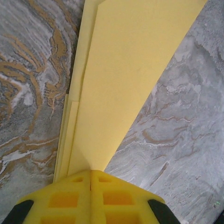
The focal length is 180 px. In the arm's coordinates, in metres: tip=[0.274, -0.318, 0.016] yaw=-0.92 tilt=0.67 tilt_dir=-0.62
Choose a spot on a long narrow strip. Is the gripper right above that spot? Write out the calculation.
Long narrow strip: at (122, 84)
Going straight down, the gripper lands at: (87, 179)
Error right in the image ≈ 0.019 m
Error up in the image ≈ 0.047 m
Image right, in the arm's axes = (cos(yaw), sin(yaw)) = (cos(-0.92), sin(-0.92)) = (0.606, -0.796)
Image up, in the arm's axes = (-sin(yaw), cos(yaw)) = (0.796, 0.606)
Move = error right × image right + error up × image up = 0.019 × (0.606, -0.796) + 0.047 × (0.796, 0.606) = (0.049, 0.013) m
Goal = tip + move = (0.274, -0.318) + (0.049, 0.013) = (0.323, -0.305) m
Distance to move = √(0.049² + 0.013²) = 0.051 m
Lined up (within 0.02 m)? 0.051 ≥ 0.02, so no
